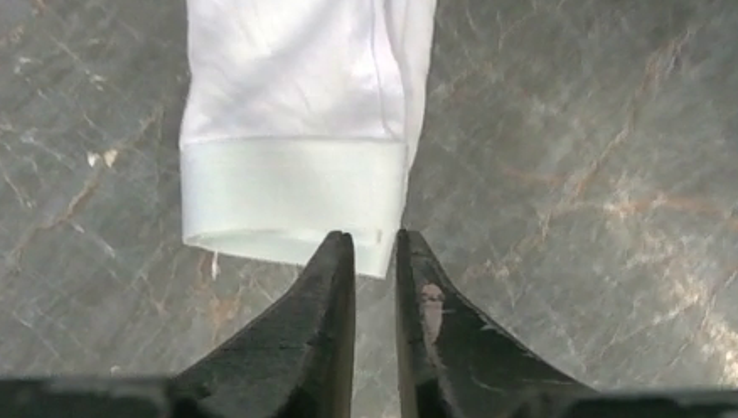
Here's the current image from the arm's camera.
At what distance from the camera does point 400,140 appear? 25.7 centimeters
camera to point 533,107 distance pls 27.0 centimeters
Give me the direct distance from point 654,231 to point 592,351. 5.0 centimeters
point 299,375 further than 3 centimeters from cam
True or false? true
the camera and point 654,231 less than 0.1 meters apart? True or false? false
